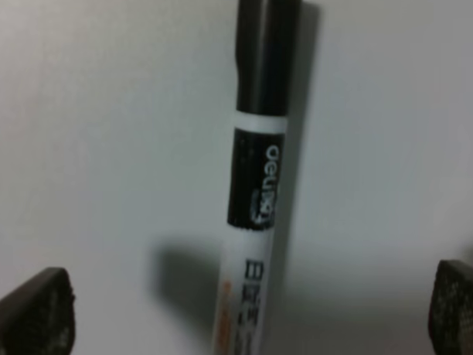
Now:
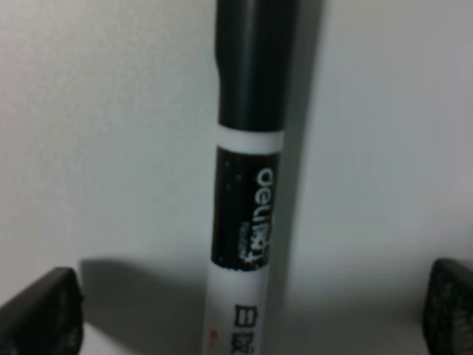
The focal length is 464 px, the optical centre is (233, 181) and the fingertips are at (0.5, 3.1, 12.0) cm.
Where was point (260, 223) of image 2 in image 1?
[268, 191]
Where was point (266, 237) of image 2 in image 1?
[272, 203]
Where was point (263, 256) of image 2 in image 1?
[270, 219]
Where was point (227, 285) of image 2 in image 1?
[240, 242]
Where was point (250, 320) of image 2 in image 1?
[258, 274]
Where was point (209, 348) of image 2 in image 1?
[222, 299]
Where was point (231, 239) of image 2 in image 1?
[244, 203]
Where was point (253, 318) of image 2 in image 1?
[260, 273]
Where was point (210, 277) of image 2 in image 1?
[226, 237]
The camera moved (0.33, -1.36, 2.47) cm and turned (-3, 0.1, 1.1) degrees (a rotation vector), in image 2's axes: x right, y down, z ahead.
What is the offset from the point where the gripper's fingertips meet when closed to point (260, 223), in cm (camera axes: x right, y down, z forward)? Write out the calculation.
Same point in image 1: (268, 191)
Lens distortion: small
With the camera's turn undone = (268, 191) rotated by (3, -0.1, -1.1) degrees = (267, 166)
Disparity in y = 166 - 223 = -57 px
Pixels from centre = 166 - 181 = -15 px
Depth = (focal length × move down - pixels from centre × move ahead) / disparity = (464 × (-1.36) - (-15) × 2.47) / (-57) = (-631.04 - (-37.05)) / (-57) = -593.99 / (-57) = 10.4 cm
Right of the camera = (x - centre x) × depth / focal length = (260 - 233) × 10.4 / 464 = 0.6 cm
Down from the camera = (y - centre y) × depth / focal length = (223 - 181) × 10.4 / 464 = 0.9 cm
From the fingertips = (right, down, depth) - fingertips = (0.6, 0.9, 10.4) - (0.5, 3.1, 12.0) = (0.1, -2.2, -1.6) cm
Is that point where the fingertips would close? no
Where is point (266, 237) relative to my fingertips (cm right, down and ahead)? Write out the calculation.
Same point in image 1: (272, 203)
Lens distortion: small
With the camera's turn undone = (272, 203) rotated by (3, -0.1, -1.1) degrees = (271, 178)
Disparity in y = 178 - 237 = -59 px
Pixels from centre = 178 - 181 = -3 px
Depth = (focal length × move down - pixels from centre × move ahead) / disparity = (464 × (-1.36) - (-3) × 2.47) / (-59) = (-631.04 - (-7.41)) / (-59) = -623.63 / (-59) = 10.6 cm
Right of the camera = (x - centre x) × depth / focal length = (266 - 233) × 10.6 / 464 = 0.8 cm
Down from the camera = (y - centre y) × depth / focal length = (237 - 181) × 10.6 / 464 = 1.3 cm
From the fingertips = (right, down, depth) - fingertips = (0.8, 1.3, 10.6) - (0.5, 3.1, 12.0) = (0.3, -1.8, -1.4) cm
Is that point where the fingertips would close? no
